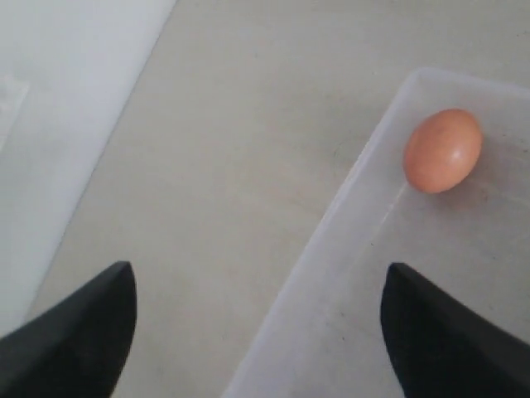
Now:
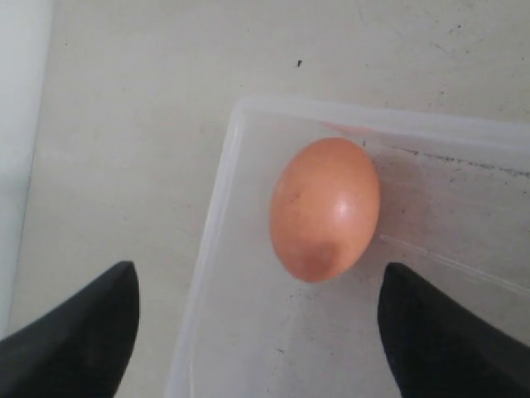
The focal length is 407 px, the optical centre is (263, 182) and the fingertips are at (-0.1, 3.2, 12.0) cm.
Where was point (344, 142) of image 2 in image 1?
[466, 113]
